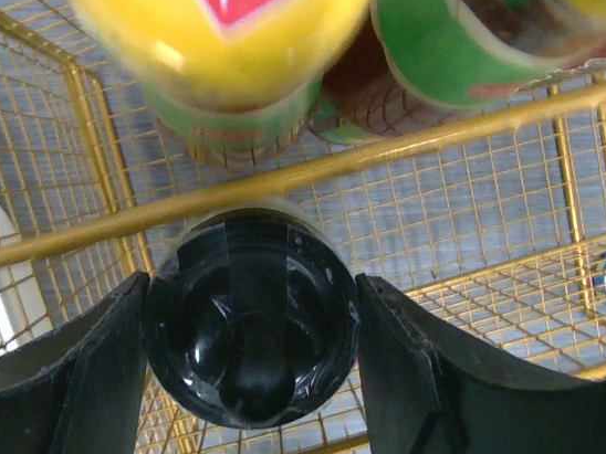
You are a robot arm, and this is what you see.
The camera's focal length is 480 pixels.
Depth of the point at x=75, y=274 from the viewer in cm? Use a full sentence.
The z-distance from the camera to the point at x=75, y=274 is 26cm.
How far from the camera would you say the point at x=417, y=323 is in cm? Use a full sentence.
The camera depth at the point at x=417, y=323 is 10cm.
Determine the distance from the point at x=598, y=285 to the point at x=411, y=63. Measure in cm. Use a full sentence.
distance from the point at x=598, y=285 to the point at x=411, y=63 is roughly 27cm
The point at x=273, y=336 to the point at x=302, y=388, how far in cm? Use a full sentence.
Measured in 3D, the distance from the point at x=273, y=336 to the point at x=302, y=388 is 2cm.
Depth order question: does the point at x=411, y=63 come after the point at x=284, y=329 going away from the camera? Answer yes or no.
no
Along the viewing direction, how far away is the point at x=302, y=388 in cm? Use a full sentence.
The photo places the point at x=302, y=388 at a depth of 13cm.
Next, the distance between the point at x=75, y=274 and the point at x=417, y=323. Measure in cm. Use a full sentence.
The distance from the point at x=75, y=274 to the point at x=417, y=323 is 22cm.
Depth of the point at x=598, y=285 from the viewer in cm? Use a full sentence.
As far as I can tell, the point at x=598, y=285 is 30cm from the camera.
